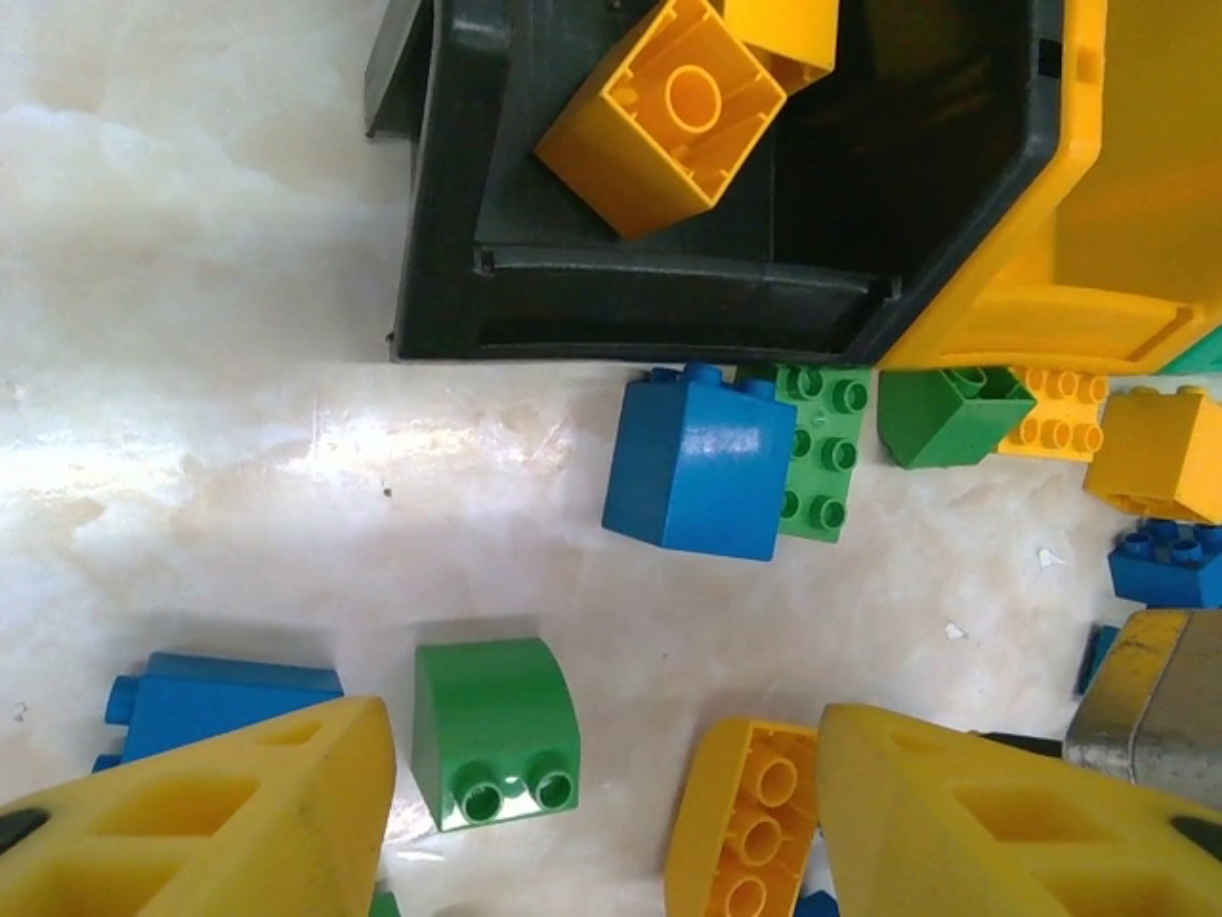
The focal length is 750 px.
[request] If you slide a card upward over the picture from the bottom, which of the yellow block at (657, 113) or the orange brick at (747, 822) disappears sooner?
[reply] the orange brick
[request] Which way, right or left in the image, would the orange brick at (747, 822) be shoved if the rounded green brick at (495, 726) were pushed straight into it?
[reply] right
